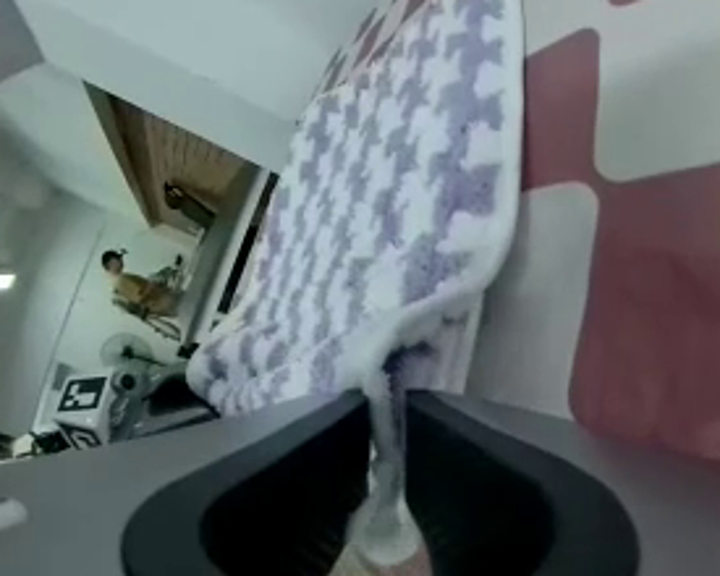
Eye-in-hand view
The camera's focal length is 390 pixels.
Locate the towel and estimate the distance from the camera (meters). Don't guess: give "not visible" if it isn't shown. Answer: 396,195, 0.238 metres
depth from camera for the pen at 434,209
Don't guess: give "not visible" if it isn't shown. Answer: not visible
